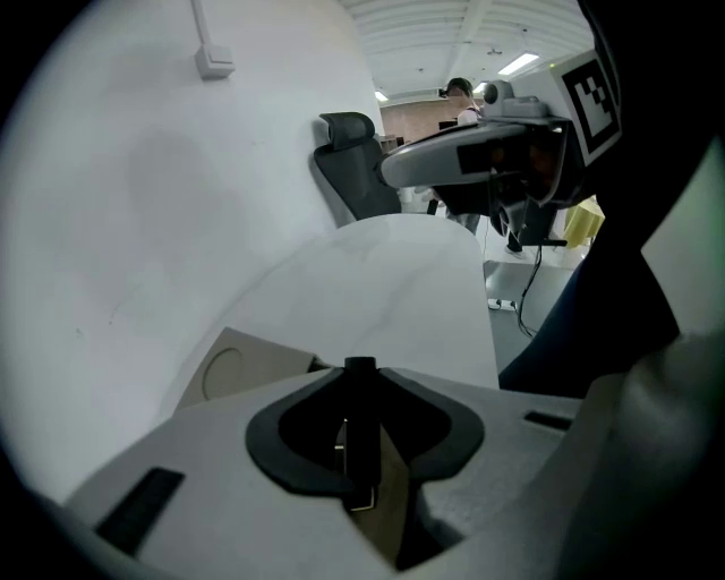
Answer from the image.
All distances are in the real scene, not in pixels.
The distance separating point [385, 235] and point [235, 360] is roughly 0.421 m.
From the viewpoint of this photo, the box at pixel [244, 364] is 0.187 m away.
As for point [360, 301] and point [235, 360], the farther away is point [360, 301].
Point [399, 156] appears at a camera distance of 0.102 m.
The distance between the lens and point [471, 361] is 0.181 m.
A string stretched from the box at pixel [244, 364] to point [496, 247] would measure 2.193 m.
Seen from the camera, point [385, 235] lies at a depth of 0.443 m.
